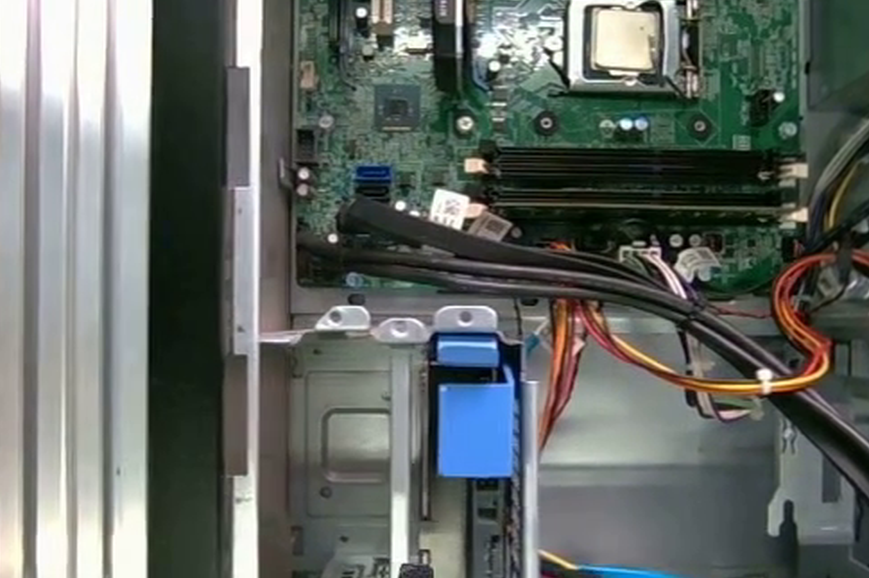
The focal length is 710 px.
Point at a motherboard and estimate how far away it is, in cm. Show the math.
Location: (542, 59)
Opposite edges: (298, 83), (800, 83)
Span in the image = 800 - 298 = 502 px
Real span ≈ 24.4 cm
Distance from the camera = focal length × real span / span in the image = 710 × 24.4 / 502 = 34.5 cm
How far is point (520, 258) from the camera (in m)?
0.271
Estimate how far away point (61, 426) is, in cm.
35.1
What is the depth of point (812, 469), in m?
0.299
